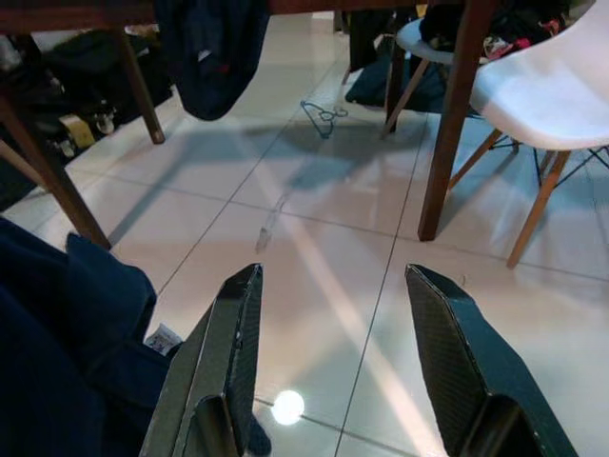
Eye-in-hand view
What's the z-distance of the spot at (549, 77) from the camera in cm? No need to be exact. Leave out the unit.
92
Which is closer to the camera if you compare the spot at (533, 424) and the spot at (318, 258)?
spot at (533, 424)
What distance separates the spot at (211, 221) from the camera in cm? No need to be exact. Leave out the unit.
121
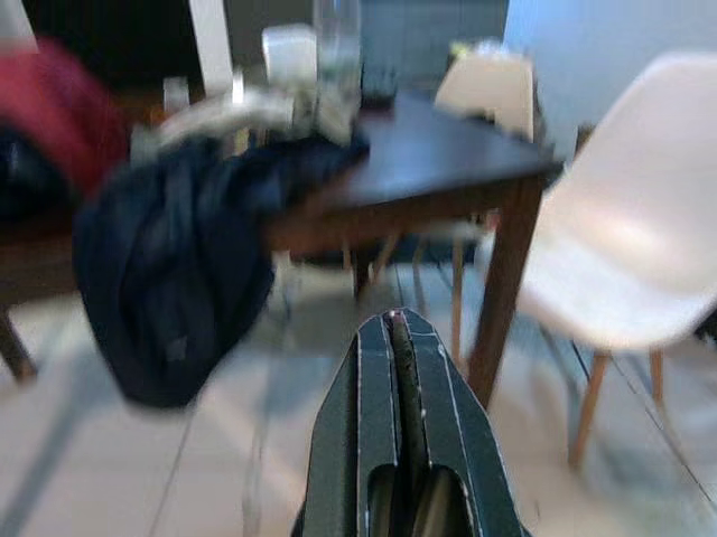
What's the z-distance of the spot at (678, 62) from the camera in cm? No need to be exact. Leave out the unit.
91
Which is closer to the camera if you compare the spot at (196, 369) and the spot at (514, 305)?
spot at (196, 369)
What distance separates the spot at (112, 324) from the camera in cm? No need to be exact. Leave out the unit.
47
